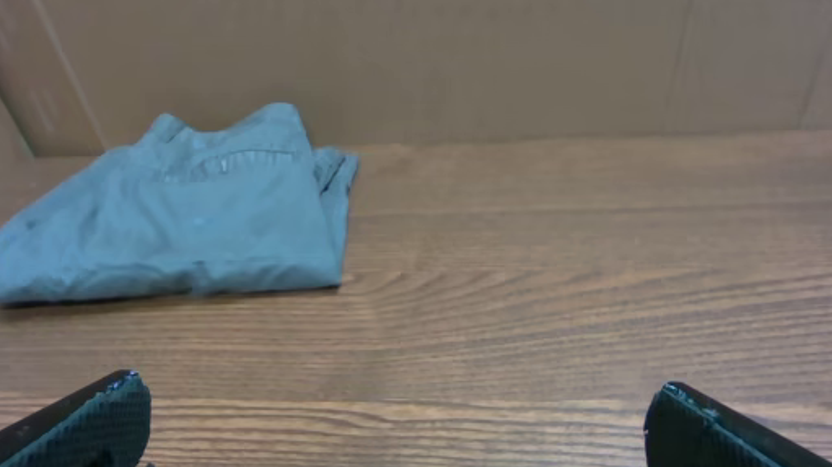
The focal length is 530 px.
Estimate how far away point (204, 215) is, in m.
0.435
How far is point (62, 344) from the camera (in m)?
0.362
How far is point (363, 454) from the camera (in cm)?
27.3
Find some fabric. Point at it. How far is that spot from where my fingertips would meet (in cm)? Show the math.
Where the fingertips would meet: at (396, 403), depth ≈ 9.5 cm
Fabric: at (202, 213), depth ≈ 43.7 cm
Forward = object depth - fingertip depth = 43.7 - 9.5 = 34.2 cm
Right of the fingertips ≈ -16.4 cm
Down from the fingertips ≈ -3.6 cm
Total distance = √(forward² + right² + down²) = √(34.2² + (-16.4)² + (-3.6)²) = 38.1 cm
